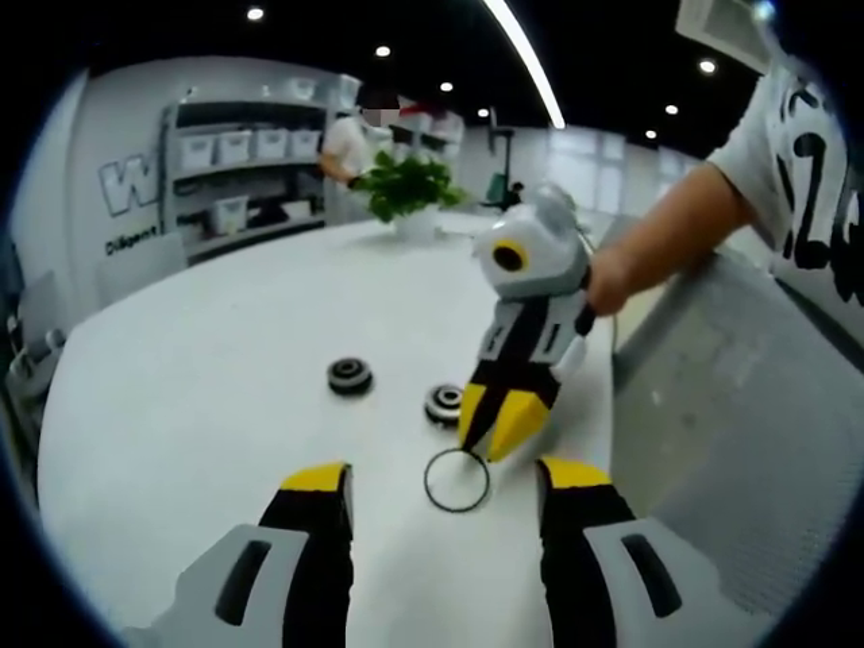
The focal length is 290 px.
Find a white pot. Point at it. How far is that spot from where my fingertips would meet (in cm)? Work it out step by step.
Where the fingertips would meet: pixel (448, 467), depth ≈ 11.6 cm
White pot: pixel (415, 228), depth ≈ 88.8 cm
Forward = object depth − fingertip depth = 88.8 − 11.6 = 77.2 cm
Right of the fingertips ≈ -8.7 cm
Down from the fingertips ≈ -39.6 cm
Distance = √(forward² + right² + down²) = √(77.2² + (-8.7)² + (-39.6)²) = 87.2 cm
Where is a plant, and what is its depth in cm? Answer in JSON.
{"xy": [400, 188], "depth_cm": 79.2}
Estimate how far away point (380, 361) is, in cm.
30.7
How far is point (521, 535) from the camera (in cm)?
14.2
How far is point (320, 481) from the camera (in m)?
0.08
